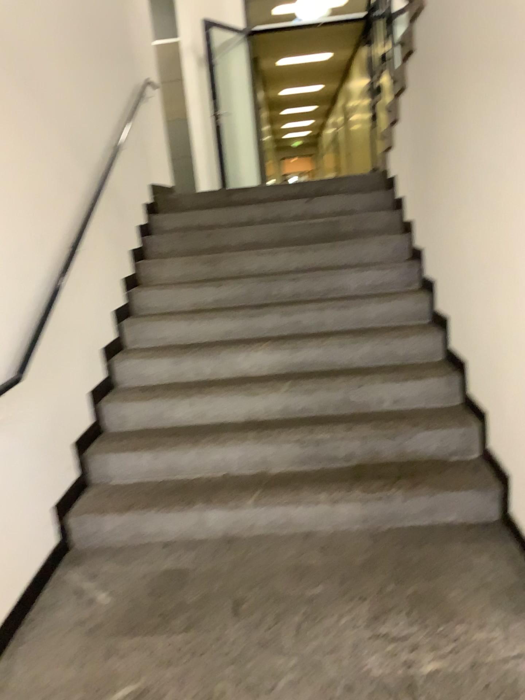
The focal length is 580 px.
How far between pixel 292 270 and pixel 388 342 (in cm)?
96

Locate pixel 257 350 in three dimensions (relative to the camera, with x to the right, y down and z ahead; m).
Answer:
(-0.02, 0.05, 3.38)

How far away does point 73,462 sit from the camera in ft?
9.17

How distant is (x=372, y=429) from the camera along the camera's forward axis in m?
2.91

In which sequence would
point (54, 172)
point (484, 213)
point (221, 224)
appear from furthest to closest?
point (221, 224) → point (54, 172) → point (484, 213)

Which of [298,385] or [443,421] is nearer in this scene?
[443,421]

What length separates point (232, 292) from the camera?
3859 millimetres

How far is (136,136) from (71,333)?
2272 mm

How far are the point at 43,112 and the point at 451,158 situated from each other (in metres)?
1.94

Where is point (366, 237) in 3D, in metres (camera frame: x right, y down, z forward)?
(0.76, -0.75, 4.17)

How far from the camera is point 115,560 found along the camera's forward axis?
2486mm

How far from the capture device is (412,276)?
368 cm

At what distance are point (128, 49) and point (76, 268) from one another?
8.14 ft

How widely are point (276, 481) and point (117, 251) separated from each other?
76.2 inches

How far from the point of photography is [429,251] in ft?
11.1

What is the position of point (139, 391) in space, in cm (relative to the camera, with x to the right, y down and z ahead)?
(-68, 27, 324)

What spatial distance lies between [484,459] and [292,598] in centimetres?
117

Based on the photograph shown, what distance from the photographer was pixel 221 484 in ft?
9.00

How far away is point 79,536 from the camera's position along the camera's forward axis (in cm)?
256

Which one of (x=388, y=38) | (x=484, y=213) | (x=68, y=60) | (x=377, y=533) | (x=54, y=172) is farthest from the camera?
(x=388, y=38)

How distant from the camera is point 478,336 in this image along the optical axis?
2.56m

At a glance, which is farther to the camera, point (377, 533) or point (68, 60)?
point (68, 60)

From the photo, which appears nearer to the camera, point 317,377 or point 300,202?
point 317,377
